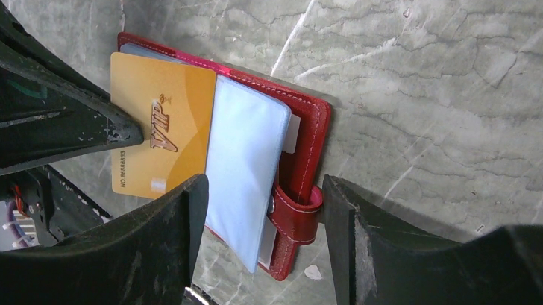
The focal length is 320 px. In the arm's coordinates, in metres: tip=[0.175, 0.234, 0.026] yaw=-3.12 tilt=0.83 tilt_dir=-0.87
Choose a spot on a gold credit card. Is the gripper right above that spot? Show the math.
Gold credit card: at (162, 91)
Where the gripper would land: (269, 180)
Gap right in the image ~ -0.064 m
Gap up in the image ~ 0.038 m
Image right, in the arm's axes = (cos(yaw), sin(yaw)) = (cos(-3.12), sin(-3.12)) = (-1.000, -0.022)
Image up, in the arm's axes = (-sin(yaw), cos(yaw)) = (0.022, -1.000)
Move = gap right * image right + gap up * image up = -0.064 * (-1.000, -0.022) + 0.038 * (0.022, -1.000) = (0.065, -0.037) m
Target = tip + move = (0.175, 0.234) + (0.065, -0.037) = (0.240, 0.197) m
Length of the move = sqrt(0.065**2 + (-0.037)**2) = 0.075 m
Lined up (within 0.02 m)? 0.075 >= 0.02, so no
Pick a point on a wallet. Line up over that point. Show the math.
Wallet: at (296, 196)
Where the gripper would land: (269, 180)
Gap right in the image ~ 0.011 m
Gap up in the image ~ -0.008 m
Image right, in the arm's axes = (cos(yaw), sin(yaw)) = (cos(-3.12), sin(-3.12)) = (-1.000, -0.022)
Image up, in the arm's axes = (-sin(yaw), cos(yaw)) = (0.022, -1.000)
Move = gap right * image right + gap up * image up = 0.011 * (-1.000, -0.022) + (-0.008) * (0.022, -1.000) = (-0.011, 0.008) m
Target = tip + move = (0.175, 0.234) + (-0.011, 0.008) = (0.164, 0.242) m
Length of the move = sqrt((-0.011)**2 + 0.008**2) = 0.014 m
Lined up already (within 0.02 m)? 0.014 < 0.02, so yes
